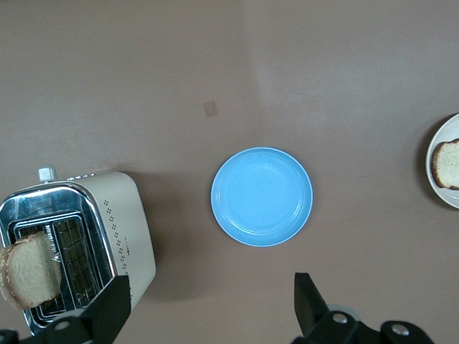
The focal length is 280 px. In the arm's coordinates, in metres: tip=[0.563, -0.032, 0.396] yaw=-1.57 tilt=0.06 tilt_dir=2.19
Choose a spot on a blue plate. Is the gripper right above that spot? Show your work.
Blue plate: pixel (262, 188)
Spot straight below the gripper: (235, 182)
Error right in the picture ≈ 0.052 m
Error up in the picture ≈ -0.013 m
Picture right, in the arm's axes = (cos(yaw), sin(yaw)) = (cos(-1.57), sin(-1.57)) = (0.001, -1.000)
Picture up, in the arm's axes = (-sin(yaw), cos(yaw)) = (1.000, 0.001)
Move = error right × picture right + error up × picture up = 0.052 × (0.001, -1.000) + (-0.013) × (1.000, 0.001) = (-0.013, -0.052) m
New position = tip + move = (0.563, -0.032) + (-0.013, -0.052) = (0.550, -0.084) m
Distance to move = √((-0.013)² + (-0.052)²) = 0.054 m
Lined up (within 0.02 m)? 0.054 ≥ 0.02, so no
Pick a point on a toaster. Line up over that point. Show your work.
Toaster: pixel (91, 218)
Spot straight below the gripper: (235, 182)
Error right in the picture ≈ -0.201 m
Error up in the picture ≈ -0.024 m
Picture right, in the arm's axes = (cos(yaw), sin(yaw)) = (cos(-1.57), sin(-1.57)) = (0.001, -1.000)
Picture up, in the arm's axes = (-sin(yaw), cos(yaw)) = (1.000, 0.001)
Move = error right × picture right + error up × picture up = -0.201 × (0.001, -1.000) + (-0.024) × (1.000, 0.001) = (-0.024, 0.201) m
New position = tip + move = (0.563, -0.032) + (-0.024, 0.201) = (0.539, 0.169) m
Distance to move = √((-0.024)² + 0.201²) = 0.202 m
Lined up to begin with (within 0.02 m)? 0.202 ≥ 0.02, so no
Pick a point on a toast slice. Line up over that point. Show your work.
Toast slice: pixel (29, 271)
Spot straight below the gripper: (235, 182)
Error right in the picture ≈ -0.285 m
Error up in the picture ≈ -0.095 m
Picture right, in the arm's axes = (cos(yaw), sin(yaw)) = (cos(-1.57), sin(-1.57)) = (0.001, -1.000)
Picture up, in the arm's axes = (-sin(yaw), cos(yaw)) = (1.000, 0.001)
Move = error right × picture right + error up × picture up = -0.285 × (0.001, -1.000) + (-0.095) × (1.000, 0.001) = (-0.095, 0.285) m
New position = tip + move = (0.563, -0.032) + (-0.095, 0.285) = (0.468, 0.253) m
Distance to move = √((-0.095)² + 0.285²) = 0.300 m
Lined up to begin with (within 0.02 m)? 0.300 ≥ 0.02, so no
